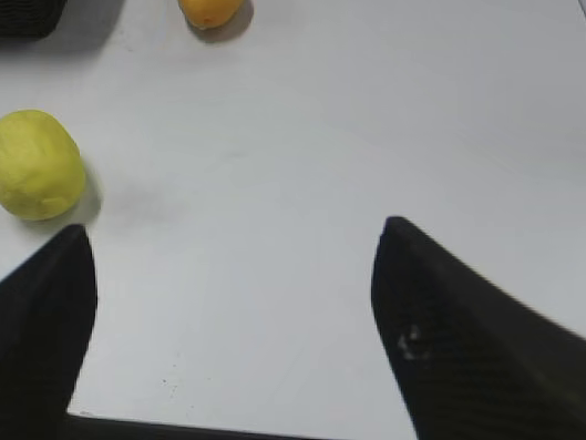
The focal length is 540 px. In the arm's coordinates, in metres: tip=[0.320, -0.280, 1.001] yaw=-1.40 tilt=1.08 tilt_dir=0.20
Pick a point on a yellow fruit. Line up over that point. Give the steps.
Yellow fruit: at (34, 164)
Going straight down, the gripper lands: below the image
Gap right in the image ≈ -0.136 m
Gap up in the image ≈ 0.160 m
Image right, in the arm's axes = (cos(yaw), sin(yaw)) = (cos(-1.40), sin(-1.40)) = (0.170, -0.985)
Image up, in the arm's axes = (-sin(yaw), cos(yaw)) = (0.985, 0.170)
Move = gap right × image right + gap up × image up = -0.136 × (0.170, -0.985) + 0.160 × (0.985, 0.170) = (0.134, 0.161) m
Target = tip + move = (0.320, -0.280) + (0.134, 0.161) = (0.454, -0.119) m
Distance to move = √(0.134² + 0.161²) = 0.209 m
Lined up before moving (within 0.02 m)? 0.209 ≥ 0.02, so no
